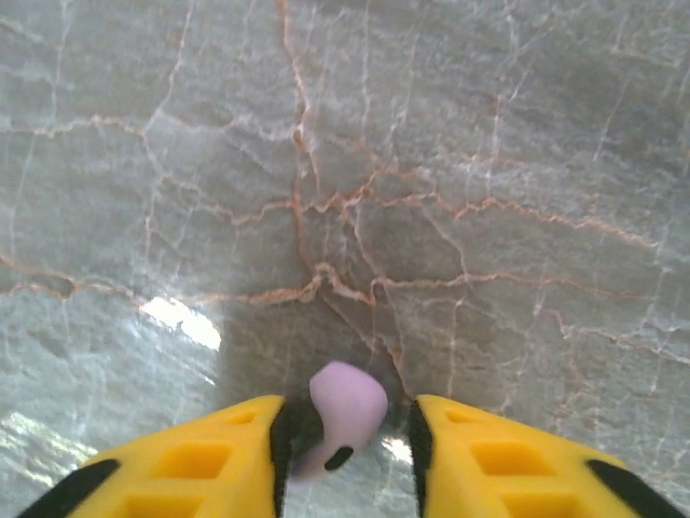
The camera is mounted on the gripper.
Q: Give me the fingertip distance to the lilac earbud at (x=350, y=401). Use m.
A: 0.009 m
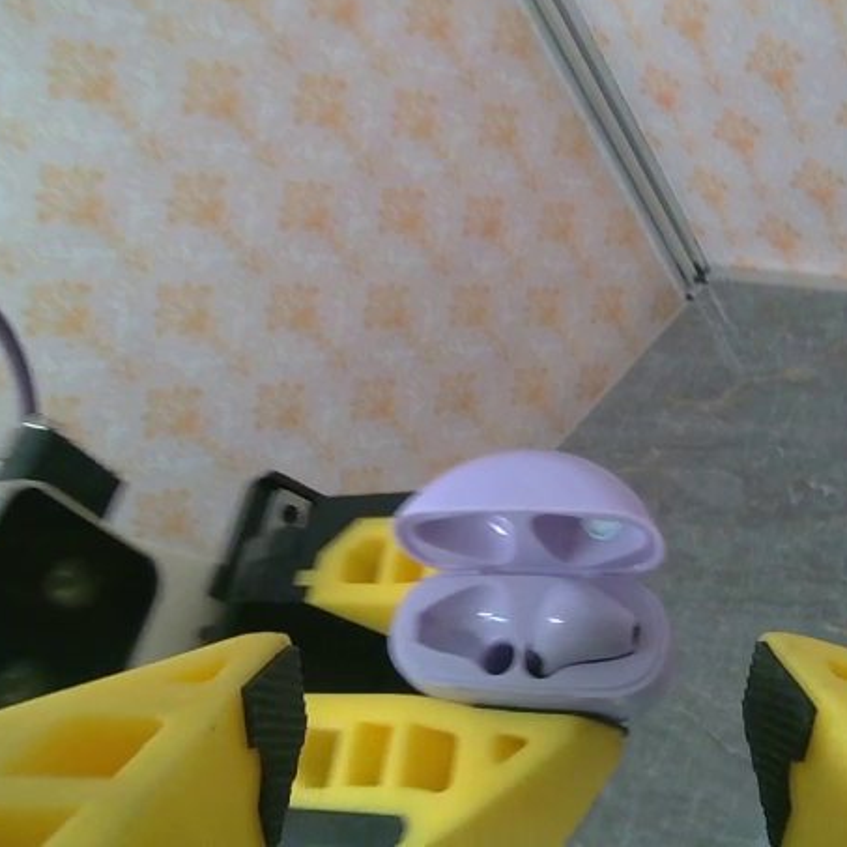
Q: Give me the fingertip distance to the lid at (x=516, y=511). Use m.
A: 0.032 m
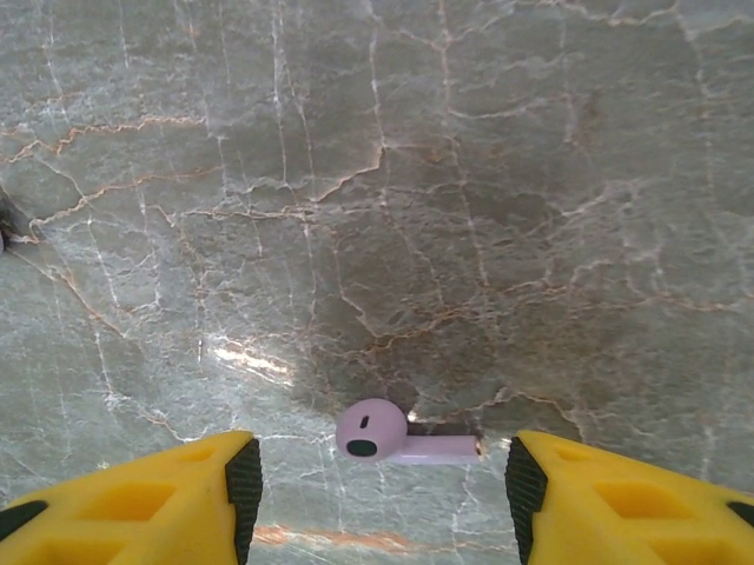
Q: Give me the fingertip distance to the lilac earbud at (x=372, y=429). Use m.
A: 0.008 m
